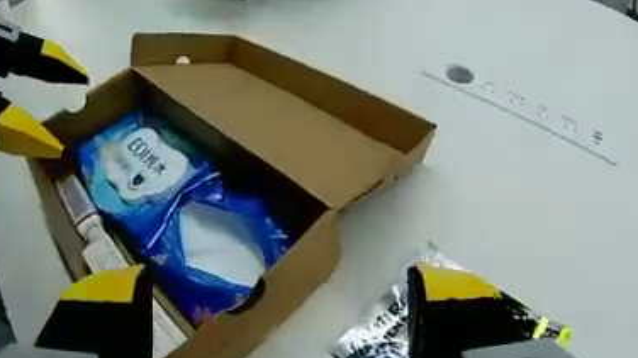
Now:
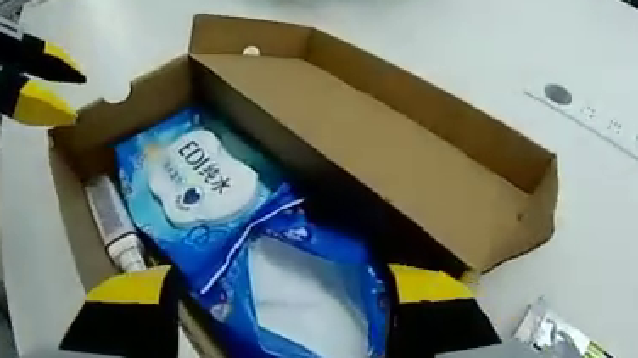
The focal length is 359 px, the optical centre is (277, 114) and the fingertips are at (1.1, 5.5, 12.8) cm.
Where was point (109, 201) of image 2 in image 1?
[76, 191]
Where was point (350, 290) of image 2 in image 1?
[253, 235]
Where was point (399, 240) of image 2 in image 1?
[285, 195]
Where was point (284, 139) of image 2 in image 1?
[205, 130]
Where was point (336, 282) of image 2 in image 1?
[242, 230]
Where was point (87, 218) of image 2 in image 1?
[59, 206]
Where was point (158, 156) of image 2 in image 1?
[112, 153]
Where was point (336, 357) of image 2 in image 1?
[241, 281]
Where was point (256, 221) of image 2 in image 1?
[185, 190]
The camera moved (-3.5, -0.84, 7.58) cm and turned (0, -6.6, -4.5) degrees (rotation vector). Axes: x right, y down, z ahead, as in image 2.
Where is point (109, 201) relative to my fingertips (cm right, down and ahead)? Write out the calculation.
Same point in image 1: (76, 191)
Lens distortion: large, but it mostly cancels out here
With the camera's turn undone = (76, 191) rotated by (0, 6.6, 4.5) degrees = (122, 173)
Disparity in y = 173 - 201 = -28 px
Pixels from centre = 173 - 114 = 59 px
Depth = (focal length * move down - pixels from centre * move ahead) / disparity = (359 * (-0.84) - 59 * 7.58) / (-28) = (-301.56 - 447.22) / (-28) = -748.78 / (-28) = 26.7 cm
Right of the camera ≈ -13.9 cm
Down from the camera ≈ 7.2 cm
Offset = (right, down, depth) - fingertips = (-13.9, 7.2, 26.7) - (1.1, 5.5, 12.8) = (-15.0, 1.7, 13.9) cm
Would closing now pinch that exact spot? no
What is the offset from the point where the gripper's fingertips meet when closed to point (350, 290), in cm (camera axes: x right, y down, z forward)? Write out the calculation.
Same point in image 1: (253, 235)
Lens distortion: too large to triangulate
Estimated depth ≈ 17.6 cm
Right of the camera ≈ 4.0 cm
Down from the camera ≈ 9.6 cm
Offset = (right, down, depth) - fingertips = (4.0, 9.6, 17.6) - (1.1, 5.5, 12.8) = (2.9, 4.1, 4.8) cm
Would closing now pinch that exact spot? no
